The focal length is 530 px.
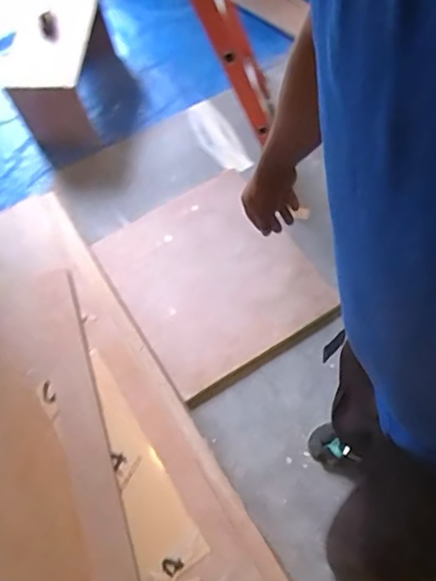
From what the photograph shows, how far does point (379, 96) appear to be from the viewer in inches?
9.98

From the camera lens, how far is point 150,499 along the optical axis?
4.127 ft

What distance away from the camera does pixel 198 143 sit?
1.851 metres

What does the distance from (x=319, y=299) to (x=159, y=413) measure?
1.839 feet

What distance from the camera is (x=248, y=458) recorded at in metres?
1.344

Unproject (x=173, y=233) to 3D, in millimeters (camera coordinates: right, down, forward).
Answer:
(-137, -174, 1713)

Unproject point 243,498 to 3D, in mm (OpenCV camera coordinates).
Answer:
(63, 526, 1283)

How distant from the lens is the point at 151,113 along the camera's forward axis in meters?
1.935

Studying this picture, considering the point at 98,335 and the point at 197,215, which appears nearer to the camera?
the point at 98,335

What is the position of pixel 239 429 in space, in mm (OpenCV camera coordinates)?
(57, 376, 1385)

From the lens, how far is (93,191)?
1.798 metres

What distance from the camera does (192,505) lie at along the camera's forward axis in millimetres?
1233

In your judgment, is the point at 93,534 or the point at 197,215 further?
the point at 197,215

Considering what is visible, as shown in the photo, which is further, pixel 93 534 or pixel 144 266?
pixel 144 266

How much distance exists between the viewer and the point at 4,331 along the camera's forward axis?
1503 mm

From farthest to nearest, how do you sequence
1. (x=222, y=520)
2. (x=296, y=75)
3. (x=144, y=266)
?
1. (x=144, y=266)
2. (x=222, y=520)
3. (x=296, y=75)

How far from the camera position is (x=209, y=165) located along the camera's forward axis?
1813 millimetres

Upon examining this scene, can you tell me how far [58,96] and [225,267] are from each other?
75.3 centimetres

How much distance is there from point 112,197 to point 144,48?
2.167ft

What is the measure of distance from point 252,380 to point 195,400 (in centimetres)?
16.9

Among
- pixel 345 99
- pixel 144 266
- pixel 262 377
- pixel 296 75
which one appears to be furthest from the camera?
pixel 144 266

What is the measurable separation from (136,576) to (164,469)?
0.253 meters

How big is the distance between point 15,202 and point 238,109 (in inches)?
31.19
